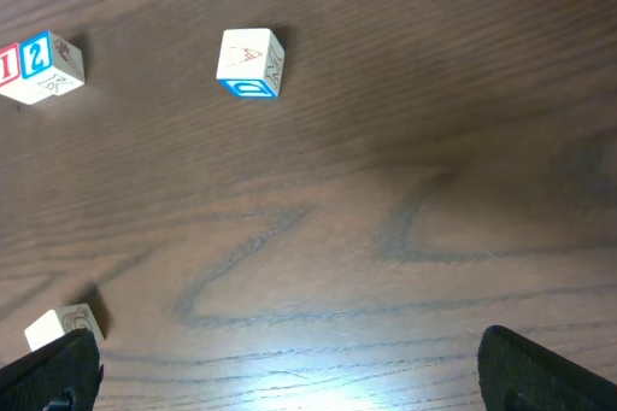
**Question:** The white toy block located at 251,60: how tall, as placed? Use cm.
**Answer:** 2.8 centimetres

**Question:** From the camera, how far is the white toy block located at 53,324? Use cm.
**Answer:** 24.9 centimetres

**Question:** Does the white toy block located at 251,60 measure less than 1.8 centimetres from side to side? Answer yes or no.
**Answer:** no

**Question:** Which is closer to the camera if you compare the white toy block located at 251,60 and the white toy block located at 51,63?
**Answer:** the white toy block located at 251,60

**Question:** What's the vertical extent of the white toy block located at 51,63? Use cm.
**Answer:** 3.1 centimetres

